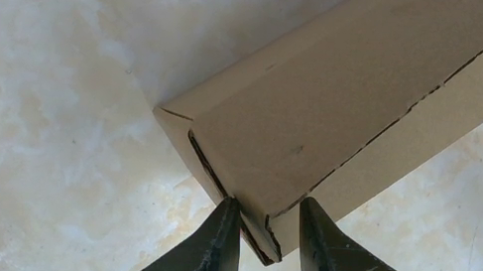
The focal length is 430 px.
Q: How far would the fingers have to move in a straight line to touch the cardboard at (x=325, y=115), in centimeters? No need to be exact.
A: 4 centimeters
